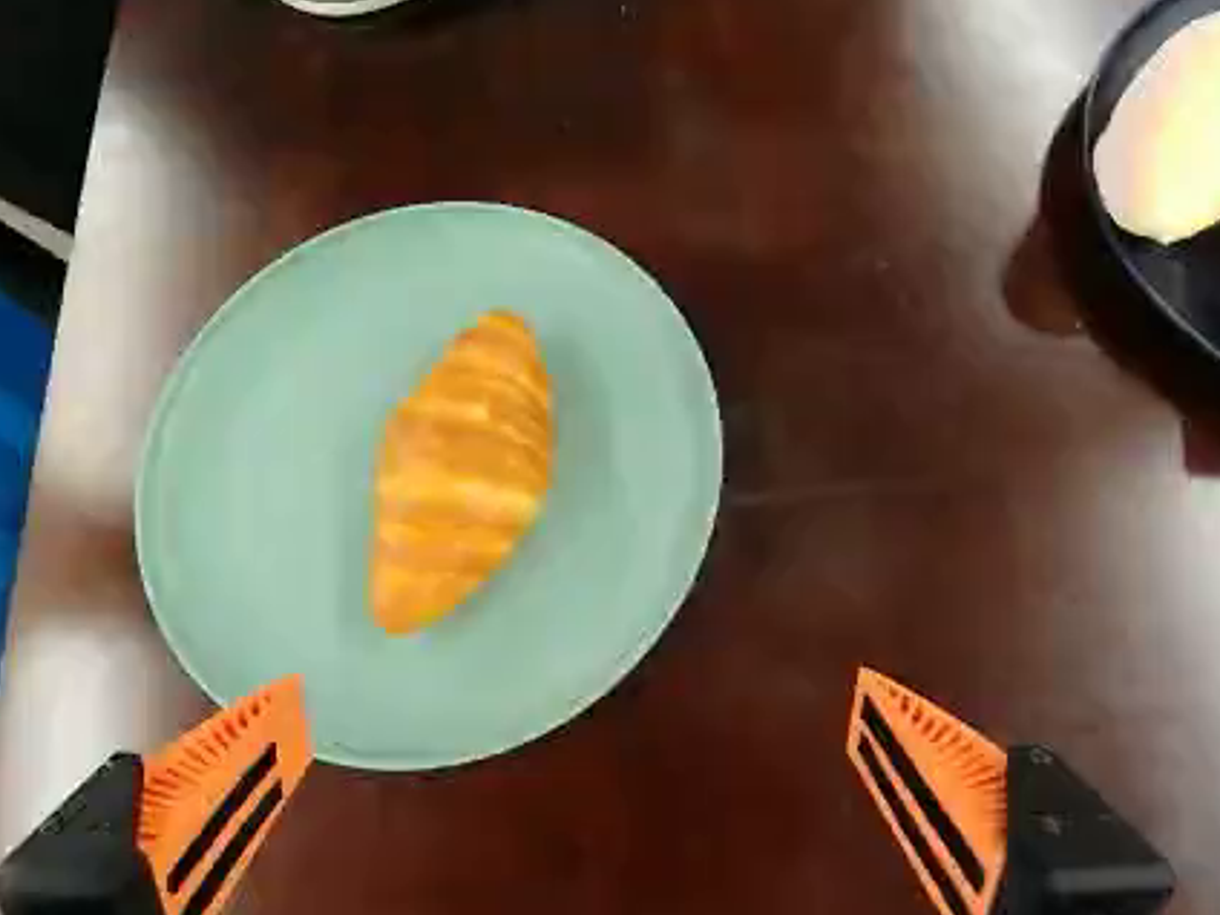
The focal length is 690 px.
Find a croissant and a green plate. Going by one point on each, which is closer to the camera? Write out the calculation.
Croissant: pixel (464, 473), depth ≈ 26.1 cm
Green plate: pixel (237, 496), depth ≈ 31.0 cm
Comparison: 26.1 < 31.0
Answer: croissant
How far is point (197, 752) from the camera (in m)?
0.142
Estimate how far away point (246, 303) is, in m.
0.329
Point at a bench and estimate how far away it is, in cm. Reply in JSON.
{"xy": [781, 902], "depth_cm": 24.9}
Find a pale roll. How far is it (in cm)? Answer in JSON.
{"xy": [1207, 122], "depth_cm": 25.4}
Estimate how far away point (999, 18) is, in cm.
34.0
